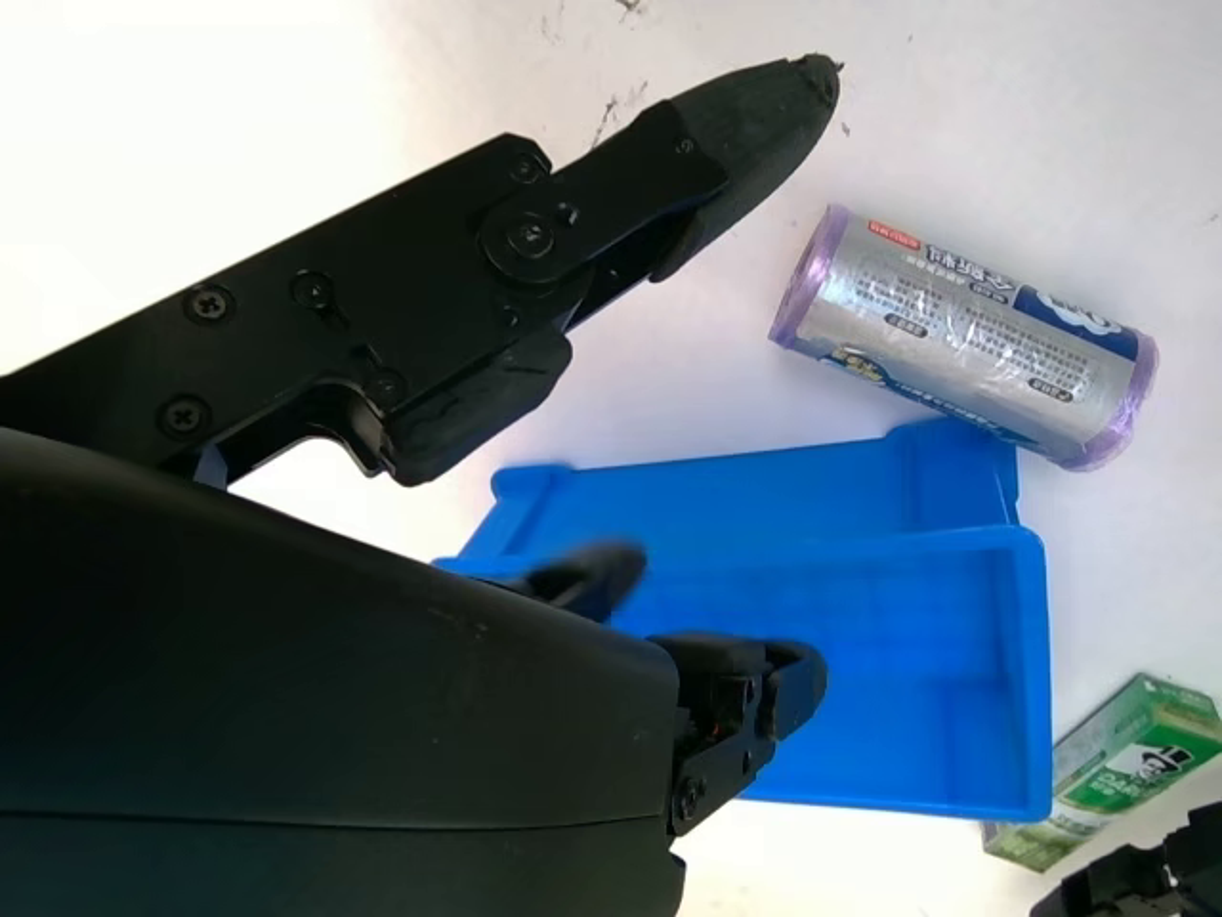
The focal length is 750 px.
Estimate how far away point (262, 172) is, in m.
0.314
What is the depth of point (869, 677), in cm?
39.3
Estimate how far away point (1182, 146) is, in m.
0.226
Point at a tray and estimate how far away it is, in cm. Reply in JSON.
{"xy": [858, 631], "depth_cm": 37.8}
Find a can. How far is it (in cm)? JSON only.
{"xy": [963, 335], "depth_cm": 23.7}
